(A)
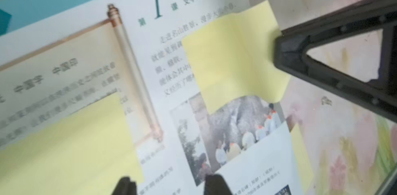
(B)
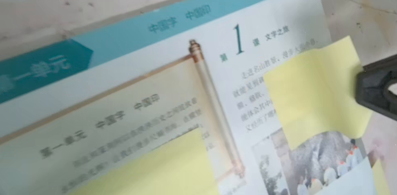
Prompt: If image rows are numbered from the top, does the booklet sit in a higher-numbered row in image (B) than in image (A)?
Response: Yes

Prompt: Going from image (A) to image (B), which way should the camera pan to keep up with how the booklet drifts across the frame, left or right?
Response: Right

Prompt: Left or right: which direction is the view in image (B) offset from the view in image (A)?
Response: Left

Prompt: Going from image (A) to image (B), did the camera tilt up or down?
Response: Up

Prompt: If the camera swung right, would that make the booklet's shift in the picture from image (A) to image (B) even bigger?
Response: No

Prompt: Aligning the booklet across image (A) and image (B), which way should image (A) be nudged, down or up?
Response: Down

